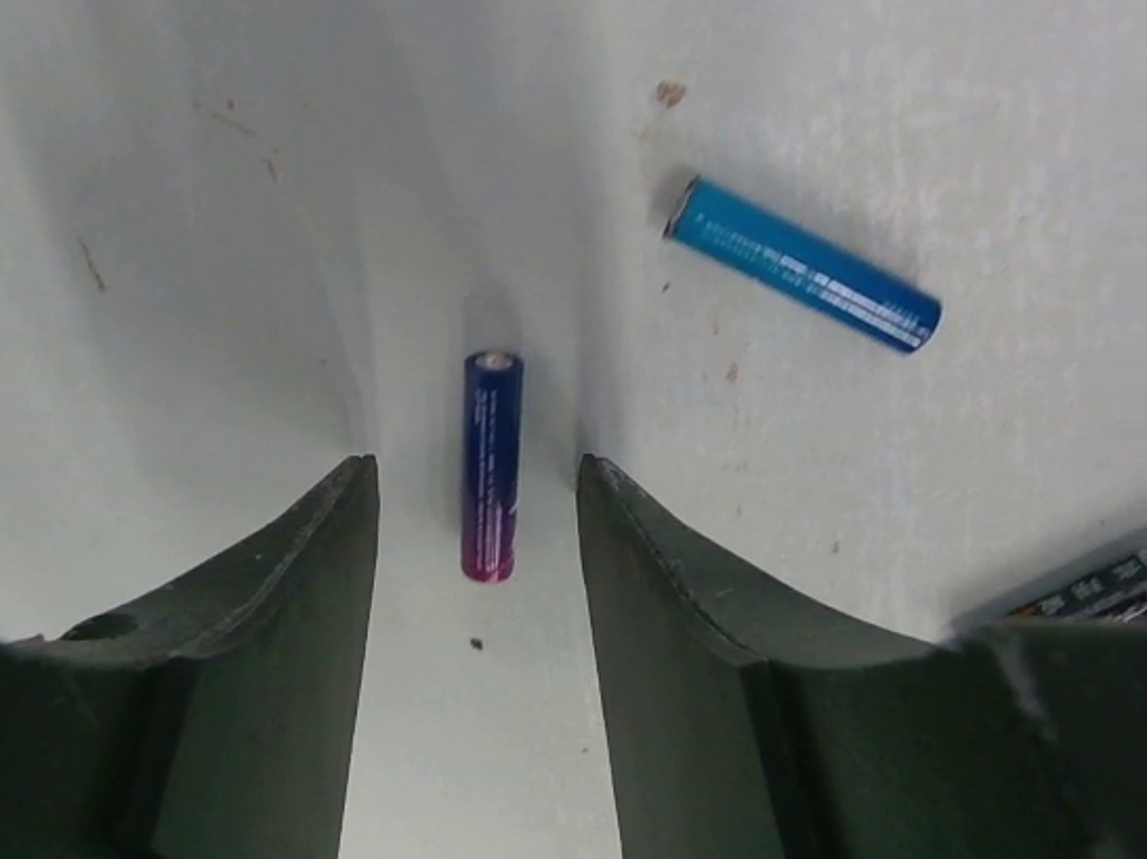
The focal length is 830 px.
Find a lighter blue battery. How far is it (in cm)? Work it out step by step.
Location: (805, 269)
Endpoints: (680, 205), (935, 329)
Apparent span = sqrt((935 - 680)**2 + (329 - 205)**2) = 284 px
Actual span ~ 4.3 cm
Depth = focal length * actual span / apparent span = 830 * 4.3 / 284 = 12.6 cm
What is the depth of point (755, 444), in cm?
14.5
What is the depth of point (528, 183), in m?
0.133
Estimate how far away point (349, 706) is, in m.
0.120
